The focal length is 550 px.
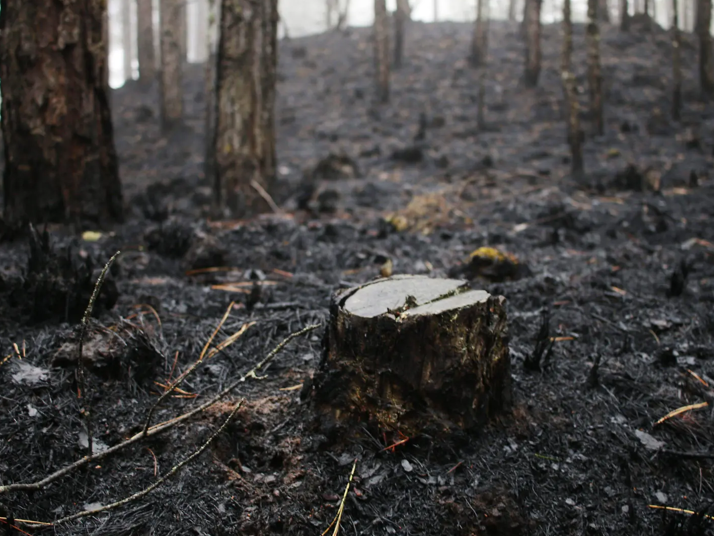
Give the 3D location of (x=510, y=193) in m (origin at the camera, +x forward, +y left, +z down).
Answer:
(7.82, -2.19, -1.06)

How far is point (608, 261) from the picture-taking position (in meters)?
4.71

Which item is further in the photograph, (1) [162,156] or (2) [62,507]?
(1) [162,156]

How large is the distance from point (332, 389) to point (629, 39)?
17.2 meters

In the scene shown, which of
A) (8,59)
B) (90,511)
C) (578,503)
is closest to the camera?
(90,511)

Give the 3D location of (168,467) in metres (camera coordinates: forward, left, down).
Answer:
(2.15, 0.71, 0.76)

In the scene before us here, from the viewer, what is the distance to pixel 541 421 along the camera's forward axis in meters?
2.46

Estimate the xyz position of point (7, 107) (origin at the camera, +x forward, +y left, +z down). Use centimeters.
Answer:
(514, 315, -145)

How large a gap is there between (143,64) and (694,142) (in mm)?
14760

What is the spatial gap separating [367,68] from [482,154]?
727 centimetres

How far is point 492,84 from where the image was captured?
14492 mm

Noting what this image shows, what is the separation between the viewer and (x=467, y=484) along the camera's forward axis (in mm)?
2129

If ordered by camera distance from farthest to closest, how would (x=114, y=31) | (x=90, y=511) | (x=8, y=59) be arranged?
1. (x=114, y=31)
2. (x=8, y=59)
3. (x=90, y=511)

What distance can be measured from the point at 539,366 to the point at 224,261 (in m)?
2.67

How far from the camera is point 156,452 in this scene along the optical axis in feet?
7.29

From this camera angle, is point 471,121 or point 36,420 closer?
point 36,420

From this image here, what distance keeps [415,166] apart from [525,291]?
644cm

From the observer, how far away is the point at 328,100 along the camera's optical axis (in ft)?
47.7

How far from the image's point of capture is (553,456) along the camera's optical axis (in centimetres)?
231

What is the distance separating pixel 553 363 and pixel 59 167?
4.64 metres

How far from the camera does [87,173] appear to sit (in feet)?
17.7

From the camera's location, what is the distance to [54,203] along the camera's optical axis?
5222 millimetres

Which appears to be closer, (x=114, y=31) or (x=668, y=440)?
(x=668, y=440)
